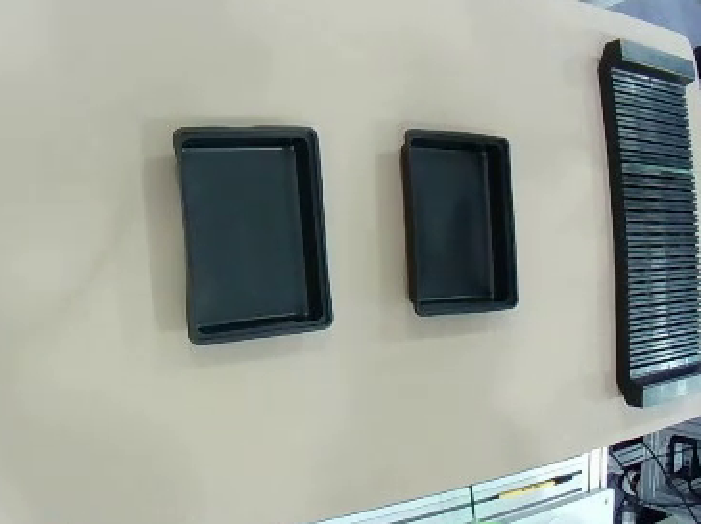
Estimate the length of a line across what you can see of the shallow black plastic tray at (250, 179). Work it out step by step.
Real size ≈ 18.9 cm
Opposite edges: (246, 127), (260, 336)
Apparent size = sqrt((260 - 246)^2 + (336 - 127)^2) = 209 px
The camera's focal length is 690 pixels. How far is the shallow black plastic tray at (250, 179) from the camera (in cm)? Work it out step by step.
Distance from the camera = focal length * real size / apparent size = 690 * 18.9 / 209 = 62.4 cm
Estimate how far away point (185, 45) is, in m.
0.601
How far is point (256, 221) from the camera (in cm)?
63.8
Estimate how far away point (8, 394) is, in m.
0.565
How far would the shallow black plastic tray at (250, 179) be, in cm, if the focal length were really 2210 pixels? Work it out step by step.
Distance from the camera = focal length * real size / apparent size = 2210 * 18.9 / 209 = 199.9 cm
